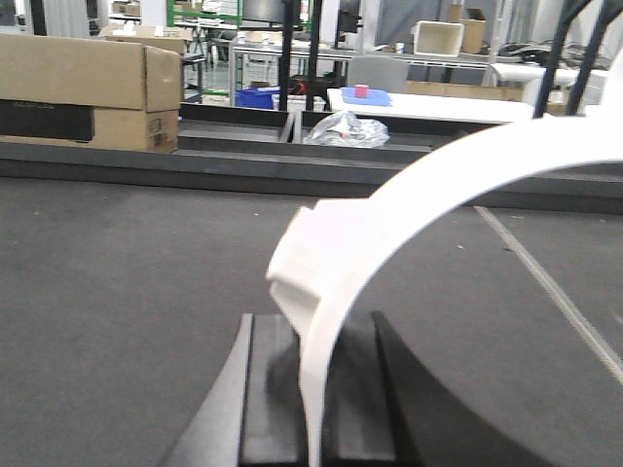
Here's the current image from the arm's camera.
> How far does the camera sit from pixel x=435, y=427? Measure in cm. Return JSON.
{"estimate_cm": 7.0}
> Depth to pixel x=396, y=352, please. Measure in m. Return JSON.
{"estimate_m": 0.091}
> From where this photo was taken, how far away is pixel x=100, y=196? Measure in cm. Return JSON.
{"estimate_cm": 98.2}
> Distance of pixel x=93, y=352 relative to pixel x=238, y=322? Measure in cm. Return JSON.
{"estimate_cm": 17.6}
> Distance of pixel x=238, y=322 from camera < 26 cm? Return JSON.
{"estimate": false}
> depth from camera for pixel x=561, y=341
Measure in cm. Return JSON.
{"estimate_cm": 64.6}
